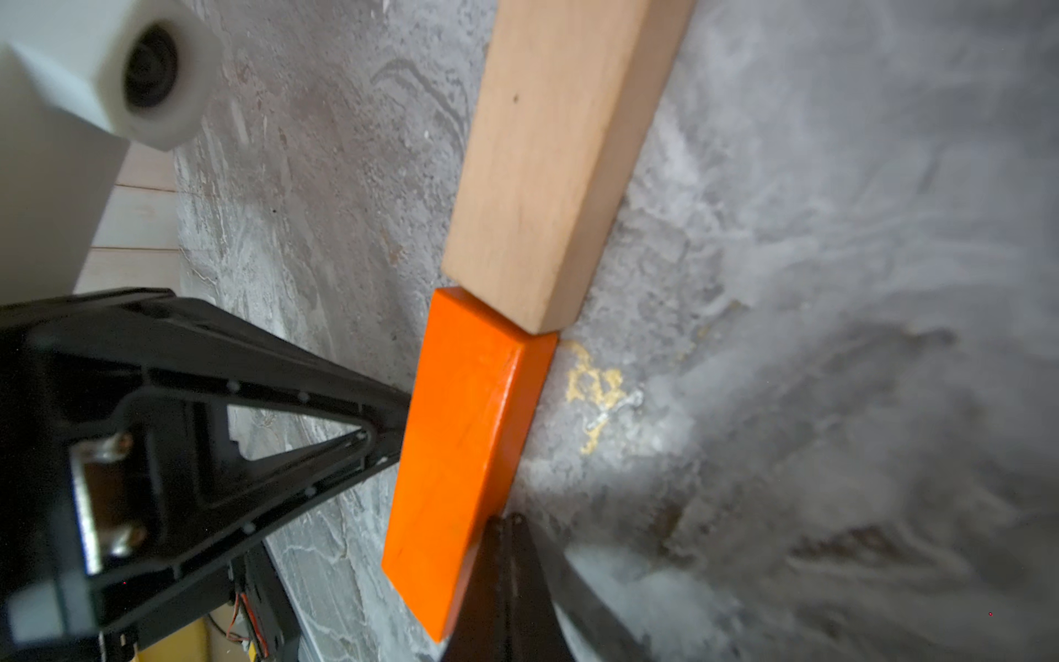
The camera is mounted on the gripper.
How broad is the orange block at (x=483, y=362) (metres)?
Around 0.029m across.
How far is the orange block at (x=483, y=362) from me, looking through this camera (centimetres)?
Looks like 7.6cm.
